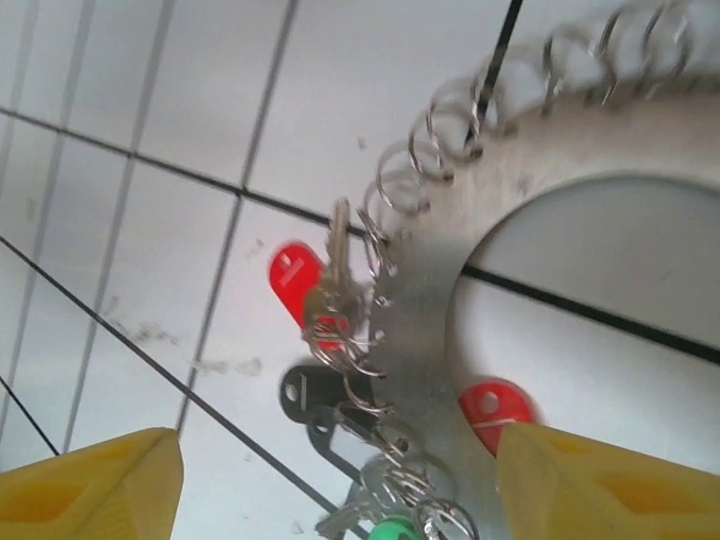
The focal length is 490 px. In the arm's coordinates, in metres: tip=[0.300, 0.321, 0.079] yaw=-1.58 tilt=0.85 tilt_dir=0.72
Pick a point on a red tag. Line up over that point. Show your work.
Red tag: at (492, 404)
Spot straight below the gripper: (477, 405)
Gap right in the image ≈ 0.005 m
Gap up in the image ≈ 0.001 m
Image right, in the arm's axes = (cos(yaw), sin(yaw)) = (cos(-1.58), sin(-1.58)) = (-0.009, -1.000)
Image up, in the arm's axes = (-sin(yaw), cos(yaw)) = (1.000, -0.009)
Move = gap right × image right + gap up × image up = 0.005 × (-0.009, -1.000) + 0.001 × (1.000, -0.009) = (0.001, -0.005) m
Target = tip + move = (0.300, 0.321) + (0.001, -0.005) = (0.301, 0.316) m
Distance to move = √(0.001² + (-0.005)²) = 0.005 m
Lined up already (within 0.02 m)? 0.005 < 0.02, so yes
